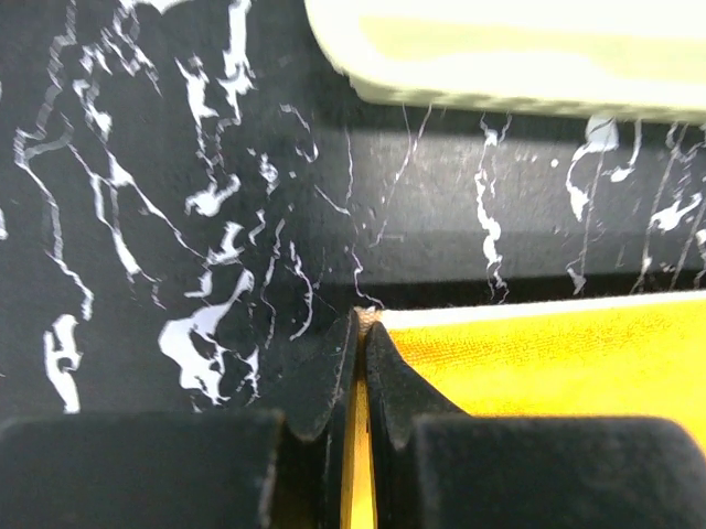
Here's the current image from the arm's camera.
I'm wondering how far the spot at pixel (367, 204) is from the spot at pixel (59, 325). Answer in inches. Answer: Just about 5.2 in.
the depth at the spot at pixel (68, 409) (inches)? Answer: That's 7.9 in.
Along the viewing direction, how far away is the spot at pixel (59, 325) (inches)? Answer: Depth: 7.6 in.
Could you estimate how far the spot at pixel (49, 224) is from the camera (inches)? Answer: About 7.3 in.
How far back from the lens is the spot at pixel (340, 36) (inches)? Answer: Depth: 3.9 in.
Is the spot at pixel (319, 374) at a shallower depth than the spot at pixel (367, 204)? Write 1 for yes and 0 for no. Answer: 1
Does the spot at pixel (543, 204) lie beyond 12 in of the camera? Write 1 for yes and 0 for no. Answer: 0
